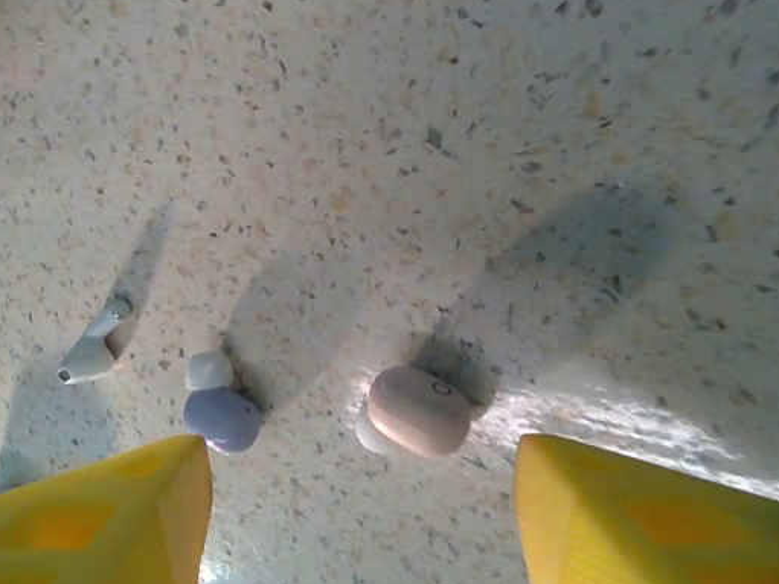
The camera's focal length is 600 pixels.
(1) Suppose someone exchanges the positions of the lilac earbud @ [221, 412] and the white stemmed earbud @ [93, 357]; where would the lilac earbud @ [221, 412] sit relative to the white stemmed earbud @ [93, 357] in the photo, left or right?
Solution: left
(2) If a torch held at the camera lights two identical objects, which ends up lit more strongly, the pink earbud @ [423, 409] or the white stemmed earbud @ [93, 357]?
Solution: the pink earbud
(3) If my eyes are on the lilac earbud @ [221, 412] and I'm where the camera is, should I glance right or left to spot the pink earbud @ [423, 409]?
Solution: right
(4) Were the pink earbud @ [423, 409] swapped with the white stemmed earbud @ [93, 357], would the pink earbud @ [423, 409] move toward the right side of the frame?
Solution: no
